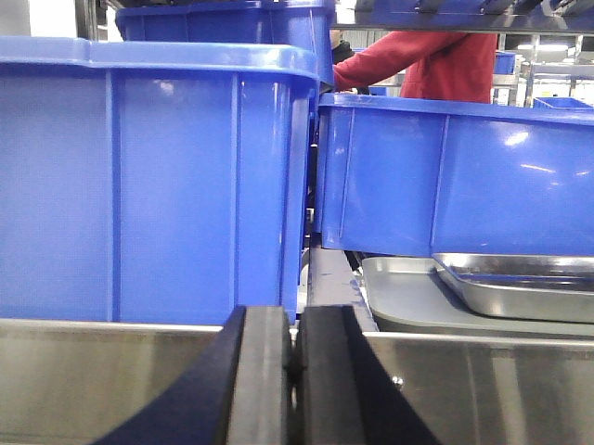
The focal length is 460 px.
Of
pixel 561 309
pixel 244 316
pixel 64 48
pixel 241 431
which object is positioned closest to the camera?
pixel 241 431

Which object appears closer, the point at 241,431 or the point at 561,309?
the point at 241,431

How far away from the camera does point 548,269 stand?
47.6 cm

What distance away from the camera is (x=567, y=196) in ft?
1.65

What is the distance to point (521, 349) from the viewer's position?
0.759ft

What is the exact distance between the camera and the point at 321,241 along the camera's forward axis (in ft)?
1.74

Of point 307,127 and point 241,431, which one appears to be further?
point 307,127

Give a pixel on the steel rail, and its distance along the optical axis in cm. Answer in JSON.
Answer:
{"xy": [112, 372], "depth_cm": 25.9}

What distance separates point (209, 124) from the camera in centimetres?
26.0

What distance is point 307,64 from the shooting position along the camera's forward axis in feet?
0.83

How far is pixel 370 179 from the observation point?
0.51m

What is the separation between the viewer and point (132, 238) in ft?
0.89

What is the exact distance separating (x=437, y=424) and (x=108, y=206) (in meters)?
0.23

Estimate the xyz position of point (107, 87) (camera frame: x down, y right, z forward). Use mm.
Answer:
(-63, -99, 254)

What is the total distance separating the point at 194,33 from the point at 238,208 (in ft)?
1.74

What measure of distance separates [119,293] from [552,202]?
457 millimetres

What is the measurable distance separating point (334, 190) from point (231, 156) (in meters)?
0.27

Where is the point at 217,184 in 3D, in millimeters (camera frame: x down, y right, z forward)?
(-10, -40, 266)
